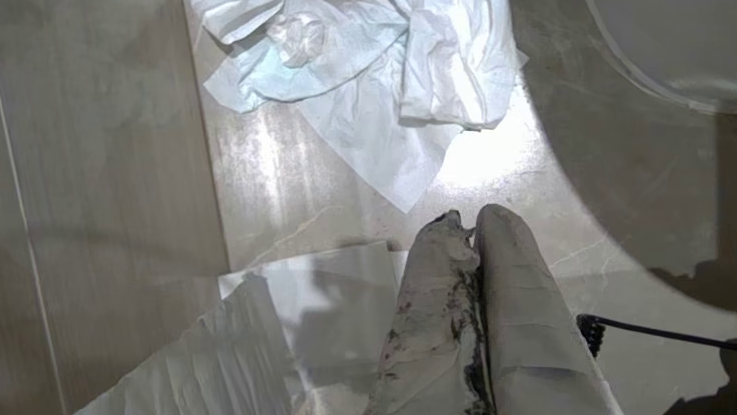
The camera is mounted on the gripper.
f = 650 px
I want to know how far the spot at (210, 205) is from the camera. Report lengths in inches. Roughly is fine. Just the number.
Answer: 24
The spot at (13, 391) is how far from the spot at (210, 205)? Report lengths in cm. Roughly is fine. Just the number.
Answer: 33
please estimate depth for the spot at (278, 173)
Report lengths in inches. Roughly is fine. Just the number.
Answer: 25
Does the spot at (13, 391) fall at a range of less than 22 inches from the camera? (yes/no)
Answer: Yes
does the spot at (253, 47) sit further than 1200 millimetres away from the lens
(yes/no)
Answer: No
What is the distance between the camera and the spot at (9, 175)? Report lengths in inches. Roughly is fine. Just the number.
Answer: 13
